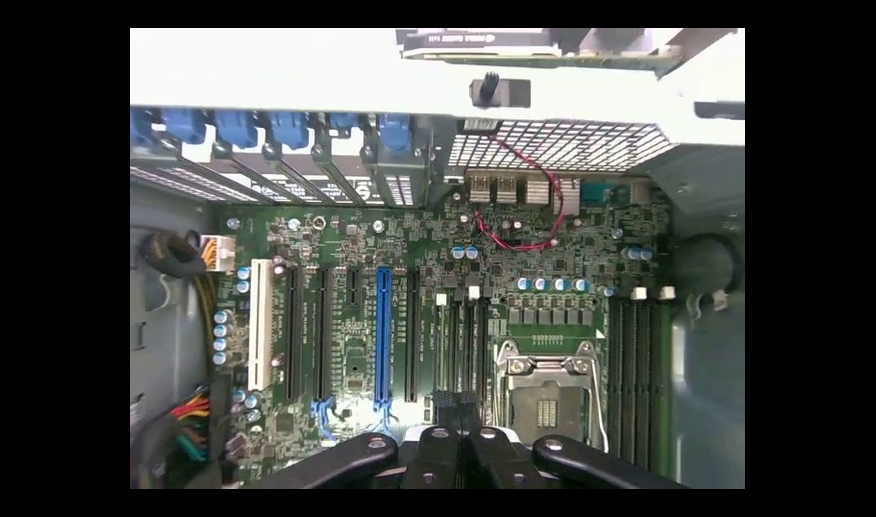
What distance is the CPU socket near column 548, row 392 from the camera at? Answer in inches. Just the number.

10.5

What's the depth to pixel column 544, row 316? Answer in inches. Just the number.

10.4

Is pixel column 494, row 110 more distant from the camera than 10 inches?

no

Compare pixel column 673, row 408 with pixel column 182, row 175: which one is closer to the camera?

pixel column 182, row 175

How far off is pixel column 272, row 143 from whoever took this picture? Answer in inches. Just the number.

6.1

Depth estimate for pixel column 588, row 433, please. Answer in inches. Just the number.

10.5

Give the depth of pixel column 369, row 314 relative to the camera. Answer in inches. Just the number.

10.4

